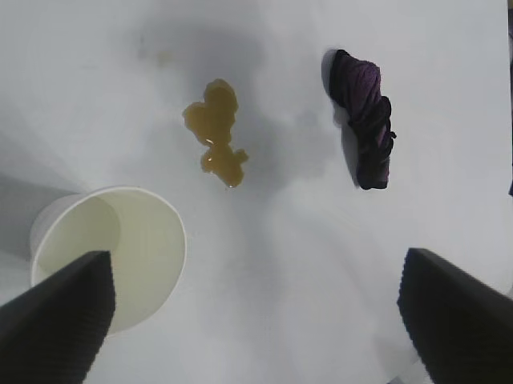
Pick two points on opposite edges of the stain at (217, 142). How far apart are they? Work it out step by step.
Real size ≈ 7.0 cm
Opposite edges: (205, 89), (227, 185)
Apparent size = sqrt((227 - 205)^2 + (185 - 89)^2) = 98 px
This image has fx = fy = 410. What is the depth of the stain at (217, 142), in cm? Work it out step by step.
Distance = focal length * real size / apparent size = 410 * 7.0 / 98 = 29.3 cm
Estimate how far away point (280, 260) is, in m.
0.337
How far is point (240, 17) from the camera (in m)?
0.299
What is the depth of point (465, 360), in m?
0.092
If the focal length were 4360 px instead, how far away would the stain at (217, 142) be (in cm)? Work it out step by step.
Distance = focal length * real size / apparent size = 4360 * 7.0 / 98 = 311.4 cm
